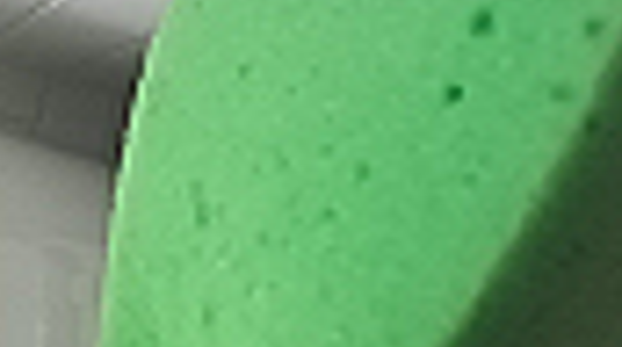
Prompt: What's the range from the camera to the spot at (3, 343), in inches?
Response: 16.8

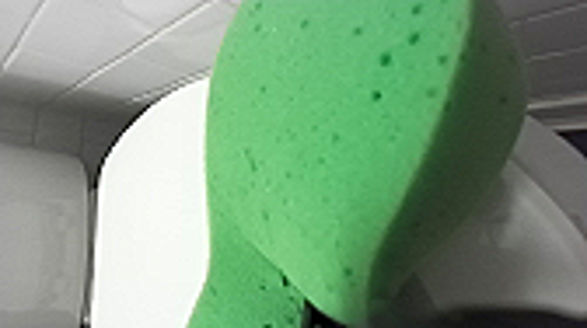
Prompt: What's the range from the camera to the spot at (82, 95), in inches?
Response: 18.5

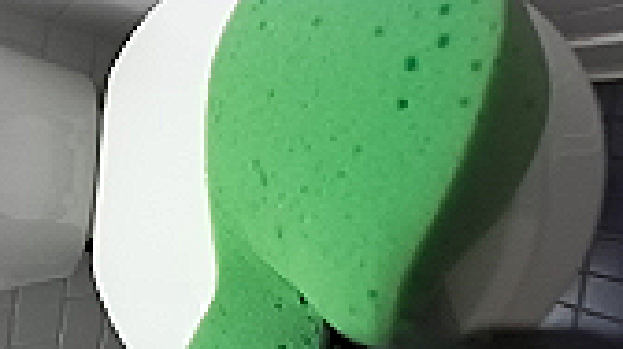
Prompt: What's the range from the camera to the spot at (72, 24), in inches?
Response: 22.0

